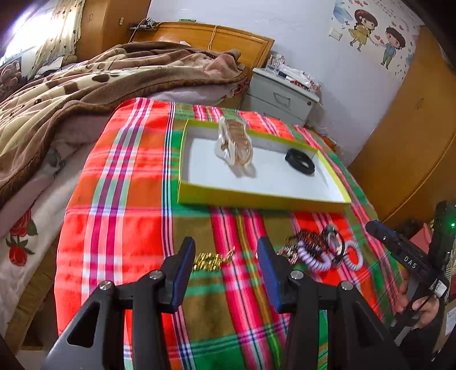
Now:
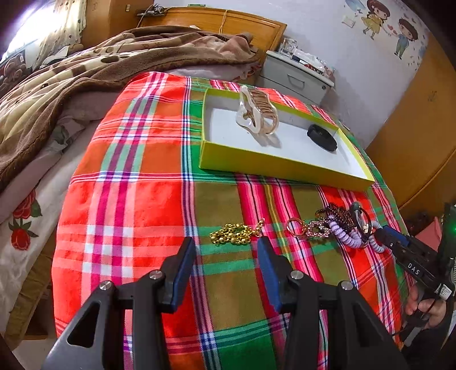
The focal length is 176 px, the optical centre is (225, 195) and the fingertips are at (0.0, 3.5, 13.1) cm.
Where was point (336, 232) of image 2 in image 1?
[304, 258]
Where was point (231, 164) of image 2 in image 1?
[206, 199]
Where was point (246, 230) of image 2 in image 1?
[217, 258]
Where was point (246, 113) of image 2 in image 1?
[224, 143]
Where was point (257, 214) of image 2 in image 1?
[228, 244]
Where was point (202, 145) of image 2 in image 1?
[179, 184]
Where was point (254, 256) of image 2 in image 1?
[224, 281]
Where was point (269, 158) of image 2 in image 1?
[241, 194]
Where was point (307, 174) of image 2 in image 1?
[280, 204]
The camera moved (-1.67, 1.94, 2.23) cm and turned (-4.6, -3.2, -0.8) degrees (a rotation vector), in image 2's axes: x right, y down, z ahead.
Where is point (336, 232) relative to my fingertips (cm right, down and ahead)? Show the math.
Match in image 1: (304, 258)
Lens distortion: too large to triangulate
Estimated depth ≈ 14.9 cm
Right of the camera ≈ 11.2 cm
Down from the camera ≈ 3.7 cm
From the fingertips = (right, down, depth) - fingertips = (11.2, 3.7, 14.9) - (0.0, 3.5, 13.1) = (11.2, 0.2, 1.8) cm
If I closed now, would that point be between the fingertips? no
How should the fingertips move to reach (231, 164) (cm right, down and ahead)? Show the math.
Match in image 1: (206, 199)
Lens distortion: small
With the camera's turn undone = (206, 199) rotated by (4.6, 3.2, 0.8) degrees = (216, 185)
Parallax in y = 185 - 164 = 21 px
Pixels from centre = 185 - 195 = -10 px
Depth = (focal length × move down - pixels from centre × move ahead) / parallax = (176 × 1.94 - (-10) × 2.23) / 21 = (341.44 - (-22.3)) / 21 = 363.74 / 21 = 17.3 cm
Right of the camera = (x - centre x) × depth / focal length = (231 - 225) × 17.3 / 176 = 0.6 cm
Down from the camera = (y - centre y) × depth / focal length = (164 - 195) × 17.3 / 176 = -3.0 cm
From the fingertips = (right, down, depth) - fingertips = (0.6, -3.0, 17.3) - (0.0, 3.5, 13.1) = (0.6, -6.5, 4.2) cm
If I closed now, would that point be between the fingertips? no
